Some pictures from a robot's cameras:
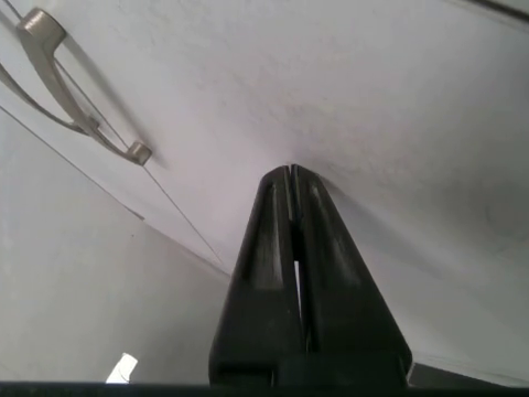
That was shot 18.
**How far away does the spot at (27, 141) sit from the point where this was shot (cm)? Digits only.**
96

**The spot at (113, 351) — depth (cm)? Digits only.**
76

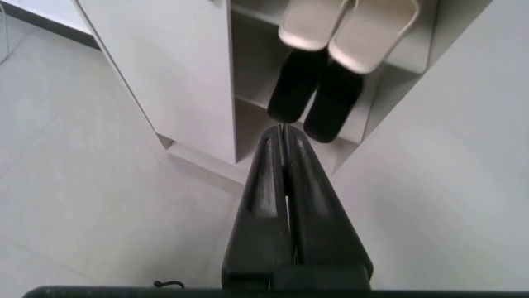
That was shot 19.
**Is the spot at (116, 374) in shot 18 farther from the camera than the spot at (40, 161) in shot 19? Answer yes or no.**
no

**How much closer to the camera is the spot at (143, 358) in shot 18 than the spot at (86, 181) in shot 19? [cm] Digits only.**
13

